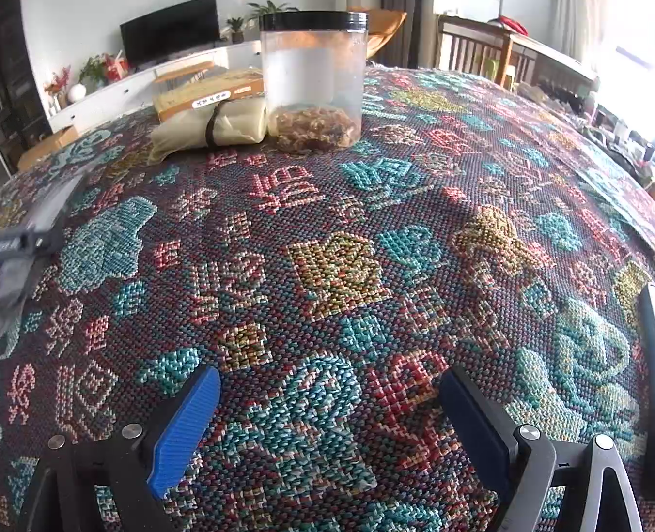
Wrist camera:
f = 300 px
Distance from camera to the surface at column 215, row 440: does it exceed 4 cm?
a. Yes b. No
a. Yes
